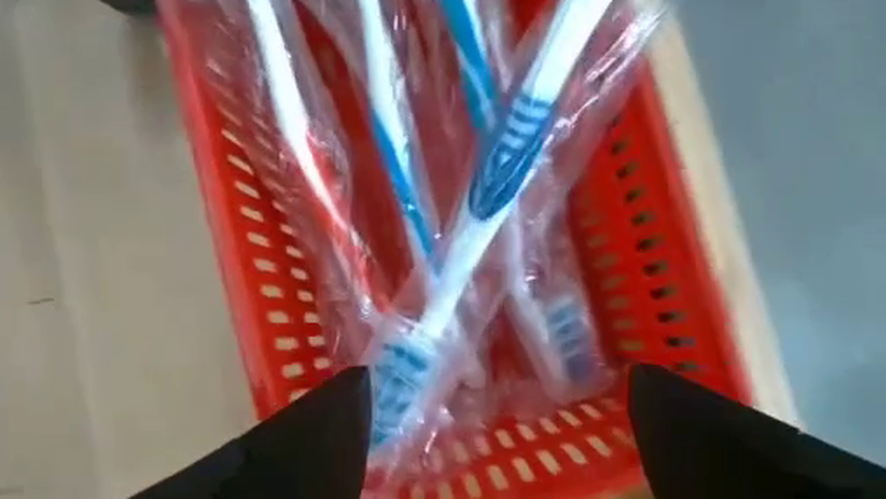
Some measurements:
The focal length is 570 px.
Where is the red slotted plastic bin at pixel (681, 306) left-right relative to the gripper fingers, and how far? Best guess: 4.8 cm right.
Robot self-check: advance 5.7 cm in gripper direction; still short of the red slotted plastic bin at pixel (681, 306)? no
